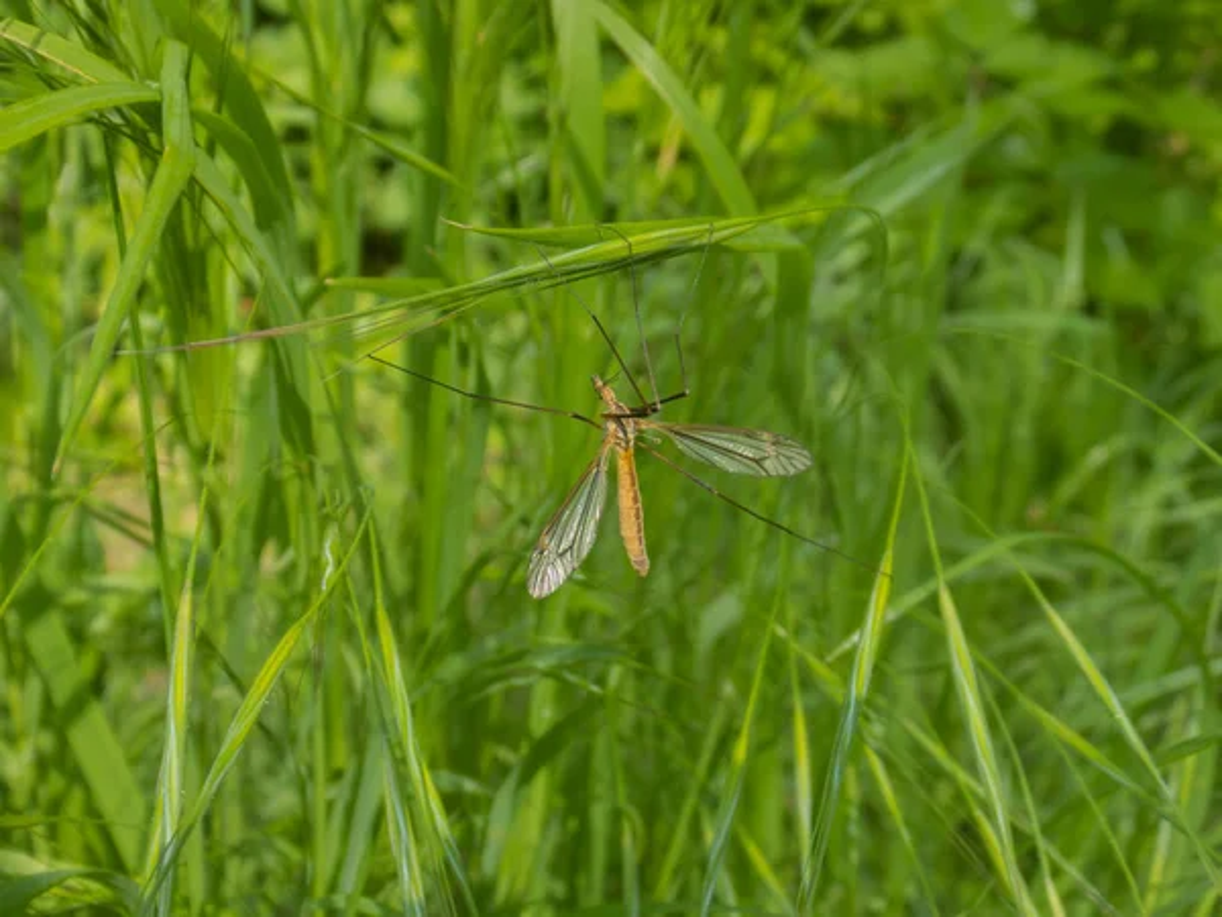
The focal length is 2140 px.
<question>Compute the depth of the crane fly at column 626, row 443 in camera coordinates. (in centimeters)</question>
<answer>28.1</answer>
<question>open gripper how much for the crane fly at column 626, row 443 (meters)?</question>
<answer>0.044</answer>
